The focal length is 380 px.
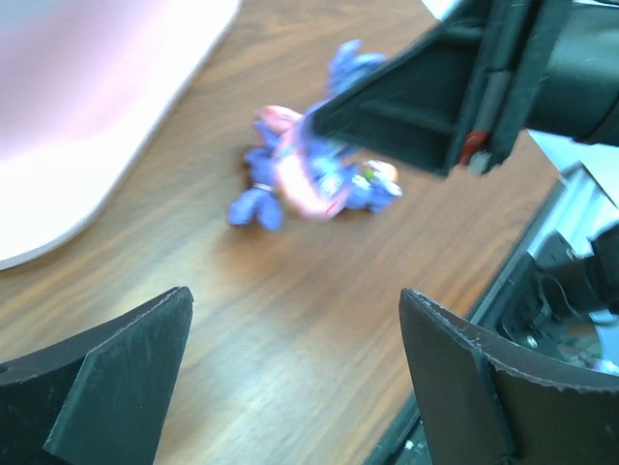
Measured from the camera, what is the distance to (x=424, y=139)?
0.606 ft

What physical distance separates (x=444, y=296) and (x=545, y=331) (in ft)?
0.43

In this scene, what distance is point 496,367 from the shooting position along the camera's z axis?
7.6 centimetres

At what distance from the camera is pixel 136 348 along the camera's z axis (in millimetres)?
100

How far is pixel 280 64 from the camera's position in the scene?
39.3 cm

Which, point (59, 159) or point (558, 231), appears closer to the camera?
point (59, 159)

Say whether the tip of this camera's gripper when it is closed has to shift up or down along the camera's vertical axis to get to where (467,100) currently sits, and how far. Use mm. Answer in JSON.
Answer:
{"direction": "up", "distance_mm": 82}

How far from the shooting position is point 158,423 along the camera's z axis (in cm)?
11.5

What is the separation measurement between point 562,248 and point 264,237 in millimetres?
402

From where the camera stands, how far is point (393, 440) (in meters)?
0.29

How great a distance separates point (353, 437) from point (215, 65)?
1.126ft

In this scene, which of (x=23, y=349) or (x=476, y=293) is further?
(x=476, y=293)

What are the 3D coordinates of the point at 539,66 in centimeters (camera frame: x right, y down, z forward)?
(8.7, -6.6, 14.5)

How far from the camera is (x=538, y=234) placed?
48.1cm

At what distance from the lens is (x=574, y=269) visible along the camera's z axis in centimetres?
39.6

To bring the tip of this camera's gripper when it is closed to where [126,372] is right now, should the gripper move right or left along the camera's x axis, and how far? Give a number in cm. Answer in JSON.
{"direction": "left", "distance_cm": 4.0}

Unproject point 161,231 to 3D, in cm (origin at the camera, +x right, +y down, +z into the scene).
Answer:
(-11.3, -0.3, 27.4)

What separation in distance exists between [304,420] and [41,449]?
0.752 feet

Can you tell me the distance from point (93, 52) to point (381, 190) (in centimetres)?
25.0

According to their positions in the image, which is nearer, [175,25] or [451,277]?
[175,25]

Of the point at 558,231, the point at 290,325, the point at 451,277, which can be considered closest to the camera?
the point at 290,325

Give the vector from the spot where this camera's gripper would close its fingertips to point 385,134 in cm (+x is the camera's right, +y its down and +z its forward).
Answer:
(4.4, -7.6, 4.4)

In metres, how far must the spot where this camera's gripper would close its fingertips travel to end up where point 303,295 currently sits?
0.16

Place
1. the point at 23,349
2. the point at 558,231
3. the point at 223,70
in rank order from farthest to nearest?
the point at 558,231 > the point at 223,70 > the point at 23,349

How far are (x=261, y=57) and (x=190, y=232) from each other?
0.21 m

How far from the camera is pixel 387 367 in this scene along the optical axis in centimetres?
31.6

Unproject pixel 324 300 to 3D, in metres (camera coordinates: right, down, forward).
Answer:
(0.007, 0.054, 0.313)
